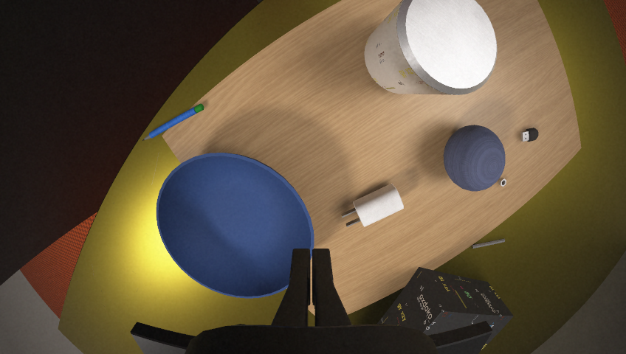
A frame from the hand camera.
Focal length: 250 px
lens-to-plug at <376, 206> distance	24.0 cm.
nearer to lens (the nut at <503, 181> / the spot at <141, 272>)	The nut at <503, 181>.
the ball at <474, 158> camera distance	19.1 cm.
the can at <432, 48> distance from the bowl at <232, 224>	25.7 cm.
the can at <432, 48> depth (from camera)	12.0 cm.
